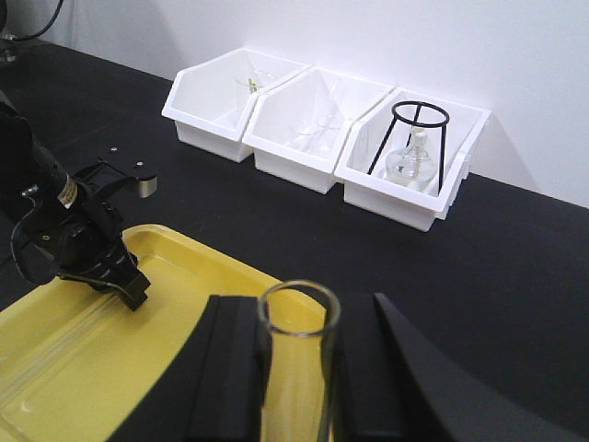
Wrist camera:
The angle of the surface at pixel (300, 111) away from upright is 7 deg.
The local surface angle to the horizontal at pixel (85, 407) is 1 deg.
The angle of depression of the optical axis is 38 deg.
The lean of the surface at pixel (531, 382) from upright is 90 deg.
